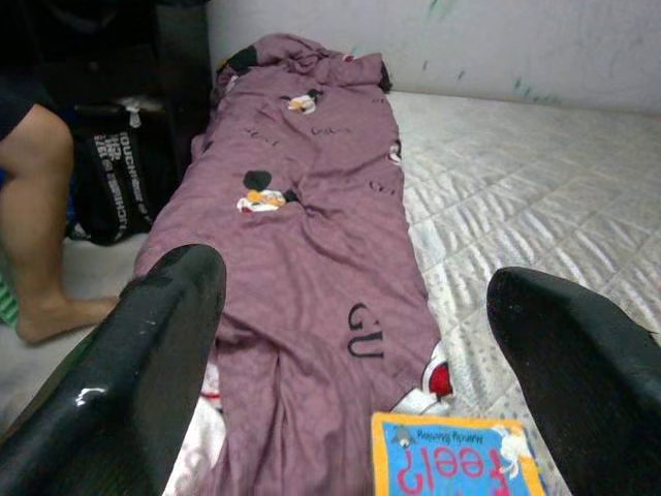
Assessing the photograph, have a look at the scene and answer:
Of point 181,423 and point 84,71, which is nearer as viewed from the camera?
point 181,423

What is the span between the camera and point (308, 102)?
106.8 cm

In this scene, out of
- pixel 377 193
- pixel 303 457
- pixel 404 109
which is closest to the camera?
pixel 303 457

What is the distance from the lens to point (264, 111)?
1.013 metres

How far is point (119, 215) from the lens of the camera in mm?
1189

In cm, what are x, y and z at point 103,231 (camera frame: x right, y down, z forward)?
(-65.5, -4.2, 121.0)

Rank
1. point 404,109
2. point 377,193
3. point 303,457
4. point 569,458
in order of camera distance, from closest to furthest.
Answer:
point 569,458
point 303,457
point 377,193
point 404,109

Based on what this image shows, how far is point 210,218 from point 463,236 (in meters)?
0.428

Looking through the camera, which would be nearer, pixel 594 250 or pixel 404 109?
pixel 594 250

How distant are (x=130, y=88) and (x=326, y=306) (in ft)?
2.697

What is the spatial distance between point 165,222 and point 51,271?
0.389 m

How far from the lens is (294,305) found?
54.3cm

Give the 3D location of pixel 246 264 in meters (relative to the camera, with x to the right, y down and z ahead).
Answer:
(-0.123, 0.025, 0.610)

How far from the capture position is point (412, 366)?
1.511ft

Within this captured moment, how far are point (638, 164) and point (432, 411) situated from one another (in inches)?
38.11

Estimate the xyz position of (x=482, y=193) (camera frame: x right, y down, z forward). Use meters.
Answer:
(0.309, -0.107, 0.850)

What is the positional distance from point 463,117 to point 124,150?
3.099 ft

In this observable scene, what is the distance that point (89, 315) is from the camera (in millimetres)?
974

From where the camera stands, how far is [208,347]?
9.4 centimetres

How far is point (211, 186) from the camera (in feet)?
2.522

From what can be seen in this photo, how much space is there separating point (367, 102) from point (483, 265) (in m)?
0.636

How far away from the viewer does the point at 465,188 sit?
86.1cm
